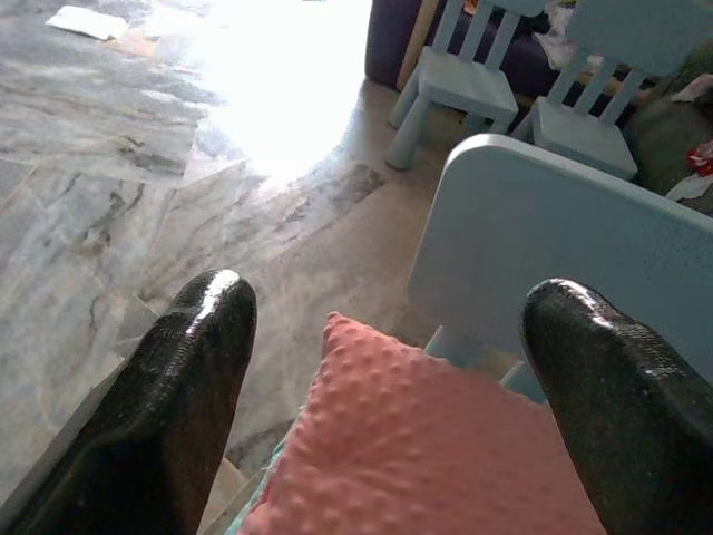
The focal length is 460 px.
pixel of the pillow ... x=423, y=435
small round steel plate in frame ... no
